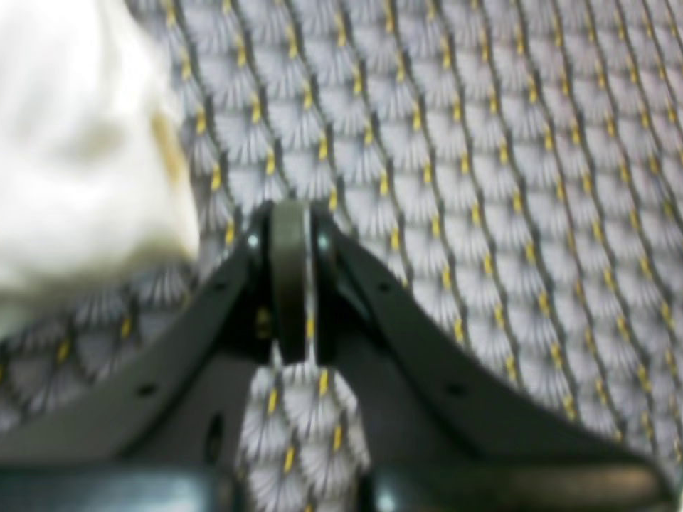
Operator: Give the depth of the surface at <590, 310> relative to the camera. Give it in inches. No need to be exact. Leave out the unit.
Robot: 10
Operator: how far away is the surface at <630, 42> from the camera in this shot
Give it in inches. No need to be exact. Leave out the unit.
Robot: 10
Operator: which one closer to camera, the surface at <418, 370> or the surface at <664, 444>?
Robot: surface at <418, 370>
